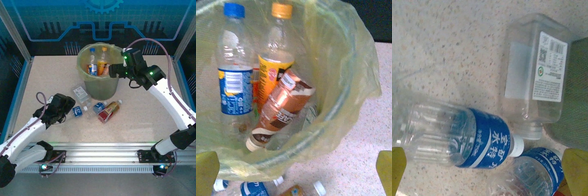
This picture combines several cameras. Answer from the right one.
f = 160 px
tool-frame planar fingertip move to the square bottle at (536, 77) - 7 cm right and 0 cm up
jaw tips to the square bottle at (536, 77) forward along the approach axis - 12 cm
